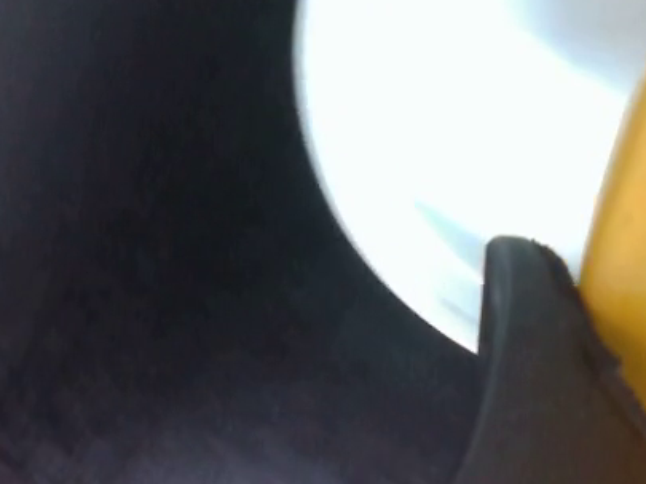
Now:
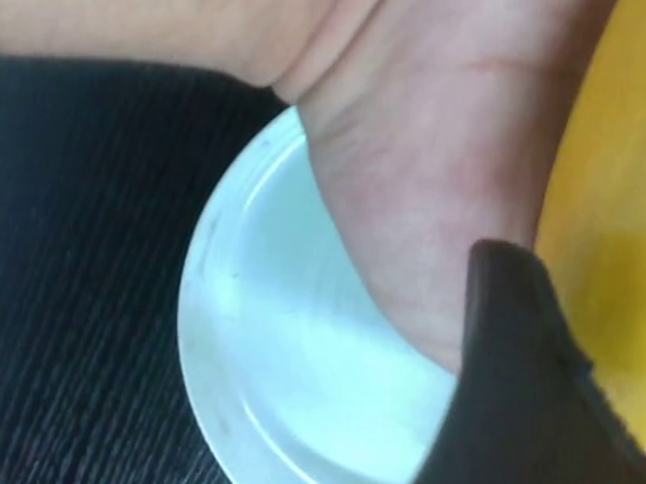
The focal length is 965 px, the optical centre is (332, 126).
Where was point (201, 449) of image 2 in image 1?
[293, 197]
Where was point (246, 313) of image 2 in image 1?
[376, 19]
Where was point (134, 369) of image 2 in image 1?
[224, 85]
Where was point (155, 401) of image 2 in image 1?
[244, 129]
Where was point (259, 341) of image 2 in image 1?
[387, 56]
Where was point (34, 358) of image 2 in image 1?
[99, 63]
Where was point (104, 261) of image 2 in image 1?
out of view
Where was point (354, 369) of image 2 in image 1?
[502, 104]
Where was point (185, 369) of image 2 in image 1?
[298, 69]
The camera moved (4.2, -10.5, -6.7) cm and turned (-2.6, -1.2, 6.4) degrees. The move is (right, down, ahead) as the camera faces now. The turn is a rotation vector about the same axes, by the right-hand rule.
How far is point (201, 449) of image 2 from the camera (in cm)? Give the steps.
In image 1: (293, 197)
Lens distortion: small
Corrected for the turn = (293, 197) rotated by (2.6, 1.2, -6.4) degrees = (319, 156)
Shift in y = 156 - 449 = -293 px
Pixels from centre = 156 - 126 = 30 px
Depth = (focal length * move down - pixels from centre * move ahead) / shift = (965 * (-10.5) - 30 * (-6.7)) / (-293) = (-10132.5 - (-201)) / (-293) = -9931.5 / (-293) = 33.9 cm
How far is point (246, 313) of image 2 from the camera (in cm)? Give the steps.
In image 1: (376, 19)
Lens distortion: small
Corrected for the turn = (376, 19) rotated by (2.6, 1.2, -6.4) degrees = (382, -31)
Shift in y = -31 - 313 = -344 px
Pixels from centre = -31 - 126 = -157 px
Depth = (focal length * move down - pixels from centre * move ahead) / shift = (965 * (-10.5) - (-157) * (-6.7)) / (-344) = (-10132.5 - 1051.9) / (-344) = -11184.4 / (-344) = 32.5 cm
